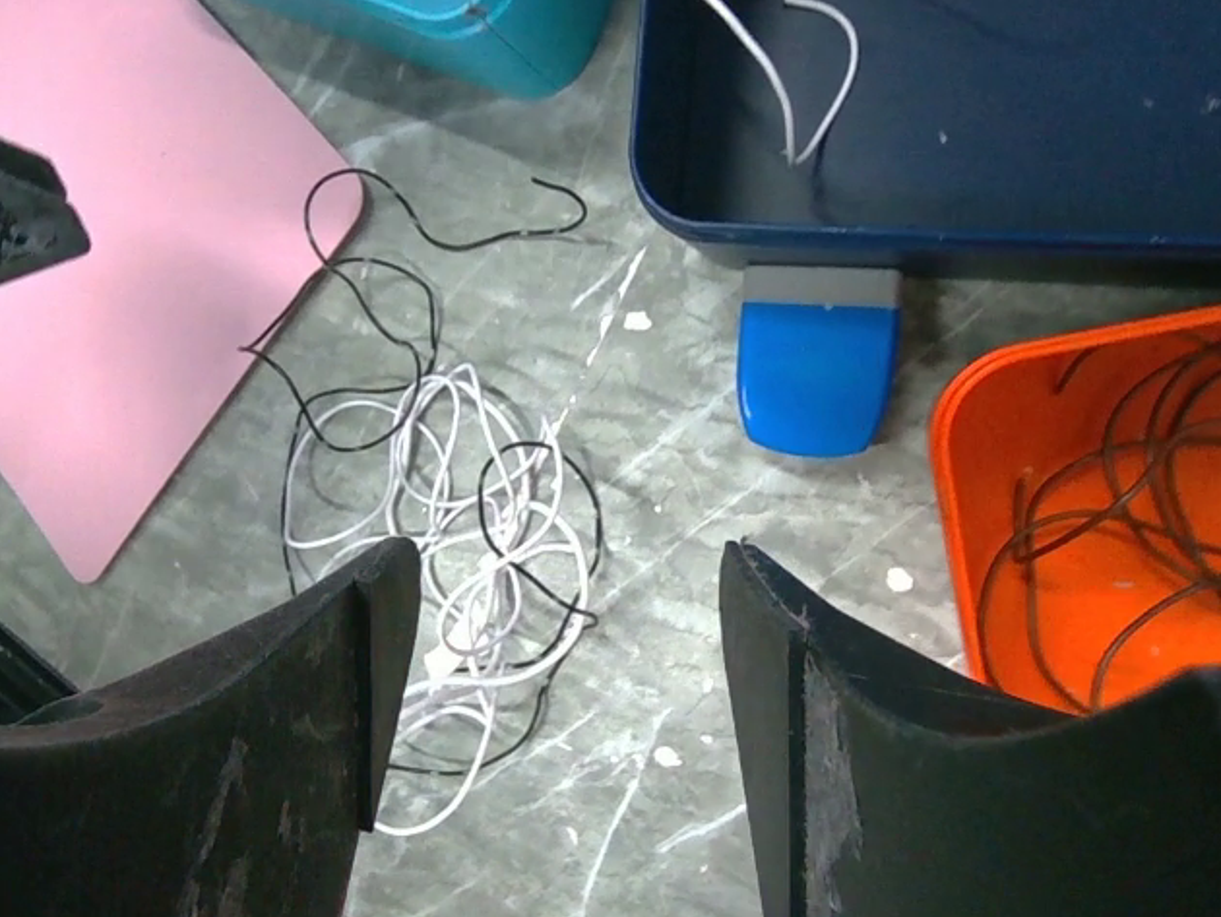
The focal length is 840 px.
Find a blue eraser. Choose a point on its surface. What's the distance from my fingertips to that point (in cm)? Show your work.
Where the fingertips would meet: at (567, 563), depth ≈ 14.9 cm
Blue eraser: at (822, 311), depth ≈ 22.9 cm
Ahead = object depth - fingertip depth = 22.9 - 14.9 = 8.0 cm
Right of the fingertips ≈ 6.6 cm
Down from the fingertips ≈ -5.8 cm
Straight-line distance = √(ahead² + right² + down²) = √(8.0² + 6.6² + (-5.8)²) = 11.9 cm
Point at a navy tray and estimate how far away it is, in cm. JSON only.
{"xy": [1119, 126], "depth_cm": 21.9}
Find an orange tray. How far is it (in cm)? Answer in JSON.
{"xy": [1016, 423], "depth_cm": 23.0}
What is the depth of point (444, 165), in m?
0.290
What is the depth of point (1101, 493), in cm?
22.5
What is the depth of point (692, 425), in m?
0.265
